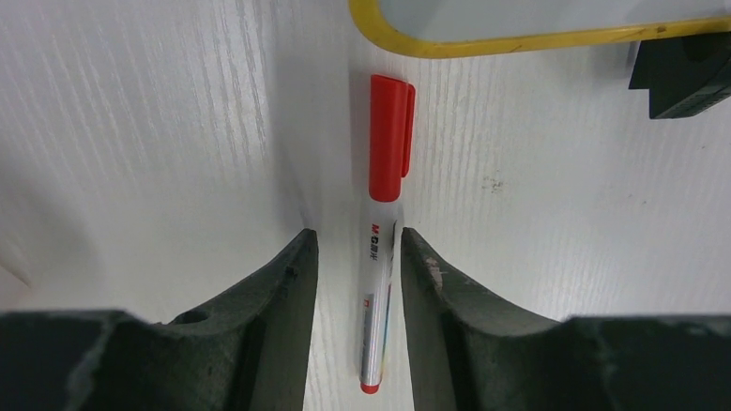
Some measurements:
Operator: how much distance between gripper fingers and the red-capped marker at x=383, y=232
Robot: ~0.4 in
